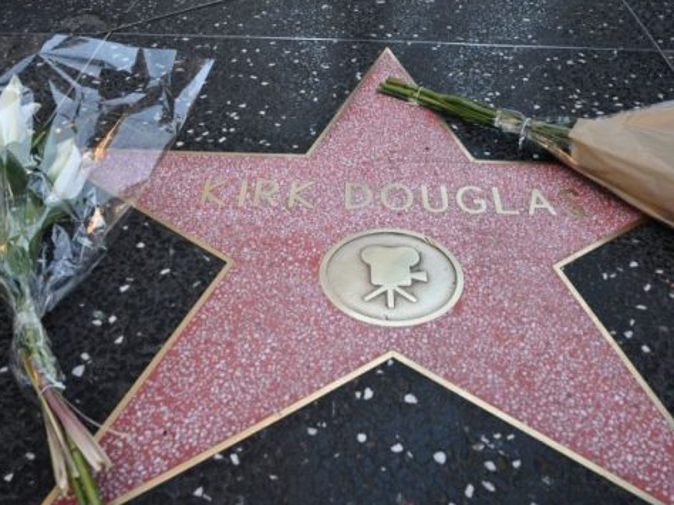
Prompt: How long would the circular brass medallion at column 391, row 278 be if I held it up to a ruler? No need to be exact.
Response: Probably 188 millimeters.

